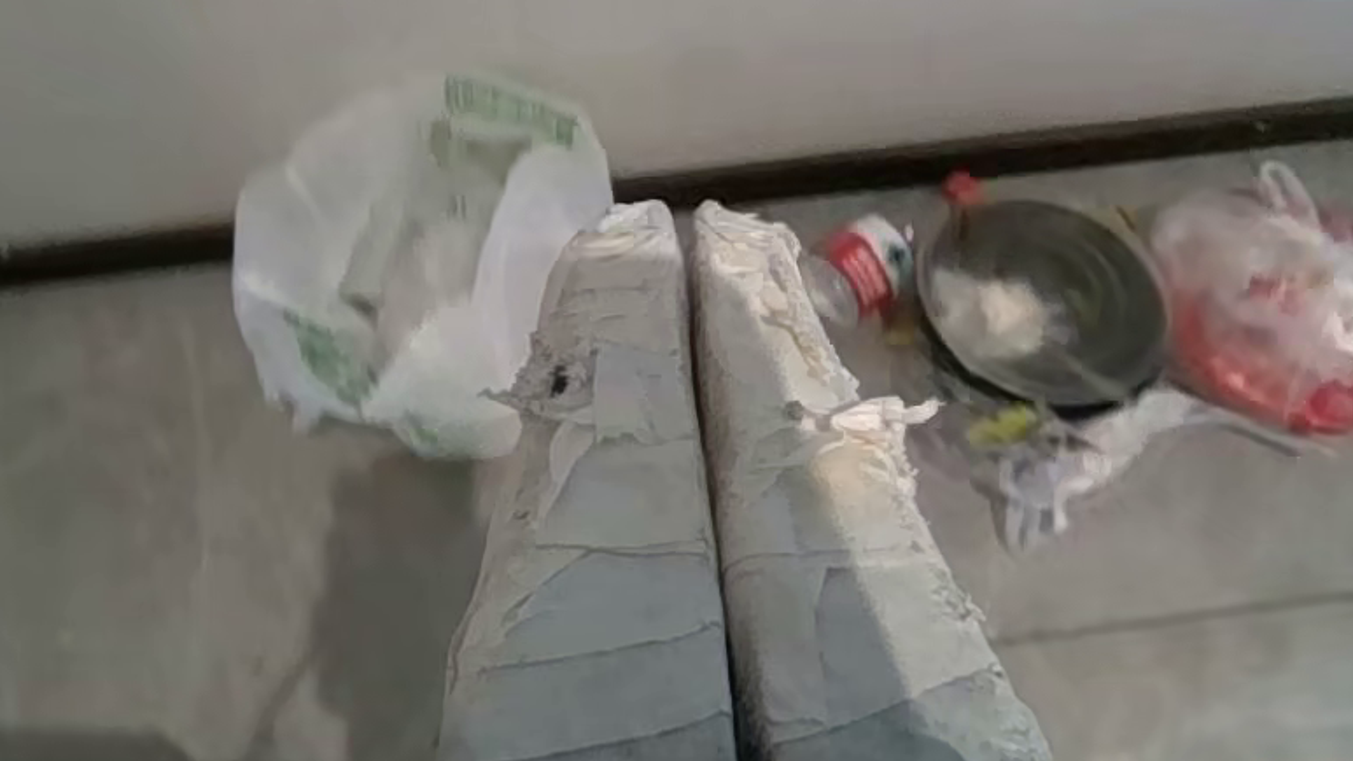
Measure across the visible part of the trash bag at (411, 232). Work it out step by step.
Actual size ~ 23.9 cm
Edge pixels: (333, 420), (479, 73)
Apparent size = sqrt((479 - 333)**2 + (420 - 73)**2) = 376 px
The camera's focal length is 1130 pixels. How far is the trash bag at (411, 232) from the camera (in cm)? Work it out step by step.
Depth = focal length * actual size / apparent size = 1130 * 23.9 / 376 = 71.8 cm
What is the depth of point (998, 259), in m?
0.797
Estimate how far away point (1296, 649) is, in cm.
74.2
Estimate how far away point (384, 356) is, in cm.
65.9
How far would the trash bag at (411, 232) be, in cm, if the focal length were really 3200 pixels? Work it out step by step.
Depth = focal length * actual size / apparent size = 3200 * 23.9 / 376 = 203.4 cm
